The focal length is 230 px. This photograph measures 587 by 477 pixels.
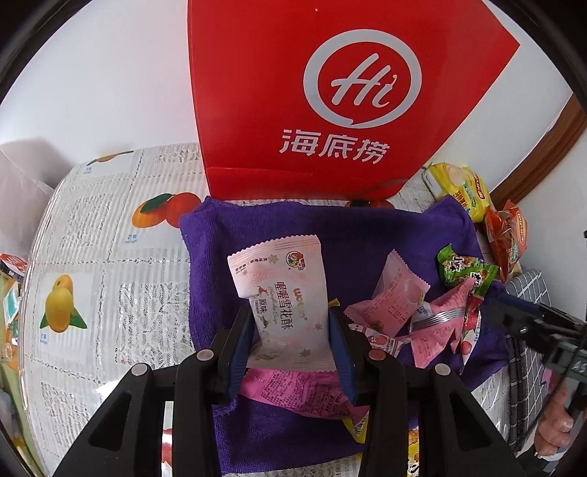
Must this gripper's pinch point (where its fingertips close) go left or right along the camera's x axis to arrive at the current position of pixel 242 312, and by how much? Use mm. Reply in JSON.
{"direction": "left", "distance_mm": 22}

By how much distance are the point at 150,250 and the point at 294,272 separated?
0.161 meters

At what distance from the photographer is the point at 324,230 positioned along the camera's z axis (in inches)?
8.17

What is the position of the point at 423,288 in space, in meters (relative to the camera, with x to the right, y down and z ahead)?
(0.125, 0.031, 0.183)

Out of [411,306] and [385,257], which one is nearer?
[411,306]

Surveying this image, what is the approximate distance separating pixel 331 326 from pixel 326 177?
0.152 metres

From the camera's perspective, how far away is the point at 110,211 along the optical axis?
0.200 metres

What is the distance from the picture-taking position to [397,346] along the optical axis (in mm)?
120

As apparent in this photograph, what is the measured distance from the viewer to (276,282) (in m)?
0.110

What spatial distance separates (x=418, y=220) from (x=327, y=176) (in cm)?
11.7

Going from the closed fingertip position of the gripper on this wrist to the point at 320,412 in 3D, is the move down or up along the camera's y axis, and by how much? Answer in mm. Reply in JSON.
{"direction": "down", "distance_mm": 74}

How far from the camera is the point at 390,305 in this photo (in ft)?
0.571

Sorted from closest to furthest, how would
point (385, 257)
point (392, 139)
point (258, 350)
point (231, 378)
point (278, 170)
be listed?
point (231, 378) < point (258, 350) < point (392, 139) < point (278, 170) < point (385, 257)

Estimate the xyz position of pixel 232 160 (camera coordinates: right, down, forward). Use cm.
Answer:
(-5.0, -8.2, 17.9)

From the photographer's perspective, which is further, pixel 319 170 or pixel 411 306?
pixel 319 170

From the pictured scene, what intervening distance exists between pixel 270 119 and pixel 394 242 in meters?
0.178

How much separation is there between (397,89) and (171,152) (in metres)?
0.276

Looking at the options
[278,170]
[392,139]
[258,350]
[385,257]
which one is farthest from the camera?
[385,257]

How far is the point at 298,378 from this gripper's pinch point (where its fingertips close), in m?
0.050

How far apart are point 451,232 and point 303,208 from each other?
20.8 centimetres

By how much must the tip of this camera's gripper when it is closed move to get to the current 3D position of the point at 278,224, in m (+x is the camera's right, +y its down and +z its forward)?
(-0.010, -0.062, 0.065)

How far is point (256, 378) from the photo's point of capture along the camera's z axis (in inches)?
5.83

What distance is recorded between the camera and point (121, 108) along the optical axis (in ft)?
0.594

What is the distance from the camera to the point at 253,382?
0.483ft

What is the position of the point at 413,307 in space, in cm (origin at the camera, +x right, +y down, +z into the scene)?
(10.8, 4.5, 17.1)

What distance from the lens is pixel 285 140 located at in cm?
16.1

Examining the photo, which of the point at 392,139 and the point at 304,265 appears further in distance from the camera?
the point at 392,139
